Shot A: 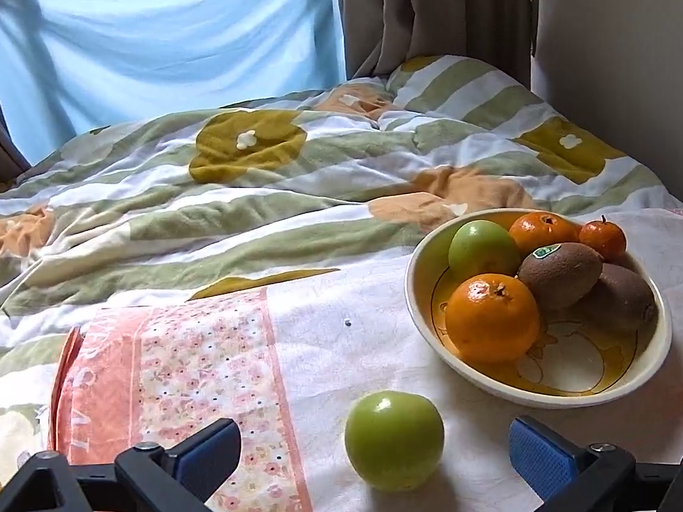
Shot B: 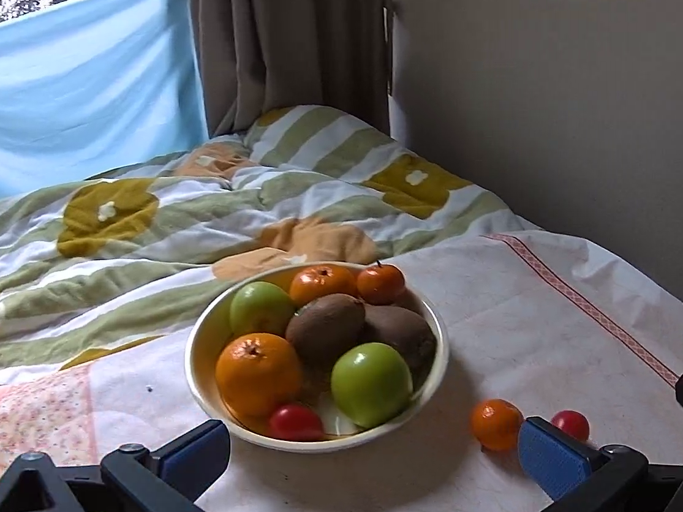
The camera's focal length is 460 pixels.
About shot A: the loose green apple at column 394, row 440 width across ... 53 mm
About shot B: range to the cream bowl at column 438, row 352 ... 335 mm
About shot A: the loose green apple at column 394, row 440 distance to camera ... 225 mm
